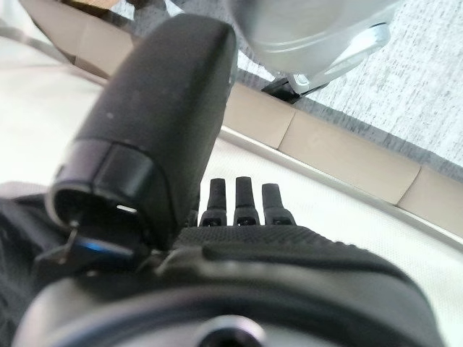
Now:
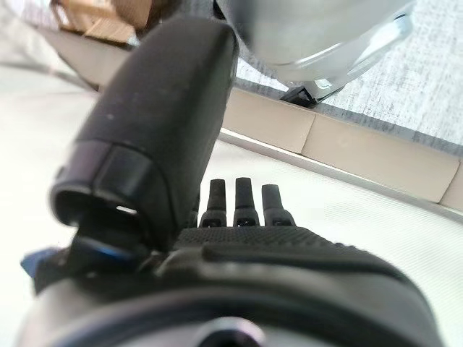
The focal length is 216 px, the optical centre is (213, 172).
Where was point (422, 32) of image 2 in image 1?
[408, 36]
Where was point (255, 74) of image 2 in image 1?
[243, 60]
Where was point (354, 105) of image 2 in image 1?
[335, 103]
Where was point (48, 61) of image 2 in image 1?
[19, 25]
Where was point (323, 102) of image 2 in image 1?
[307, 96]
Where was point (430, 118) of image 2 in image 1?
[404, 121]
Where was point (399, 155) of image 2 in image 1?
[368, 158]
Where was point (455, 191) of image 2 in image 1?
[414, 194]
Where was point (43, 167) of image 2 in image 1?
[12, 145]
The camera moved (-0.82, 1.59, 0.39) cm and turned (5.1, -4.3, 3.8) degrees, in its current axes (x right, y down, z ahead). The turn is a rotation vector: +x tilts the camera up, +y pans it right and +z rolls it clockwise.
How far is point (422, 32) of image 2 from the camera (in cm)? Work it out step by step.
In image 1: (408, 36)
Lens distortion: small
Corrected for the turn = (408, 36) rotated by (-5.1, 4.3, -3.8) degrees = (418, 40)
Parallax in y = 40 − 32 = 8 px, too small to triangulate
Depth by eye ≈ 45.1 cm
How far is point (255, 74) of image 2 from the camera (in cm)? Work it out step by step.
In image 1: (243, 60)
Lens distortion: small
Corrected for the turn = (243, 60) rotated by (-5.1, 4.3, -3.8) degrees = (251, 80)
Parallax in y = 80 − 74 = 6 px, too small to triangulate
Depth by eye ≈ 64.7 cm
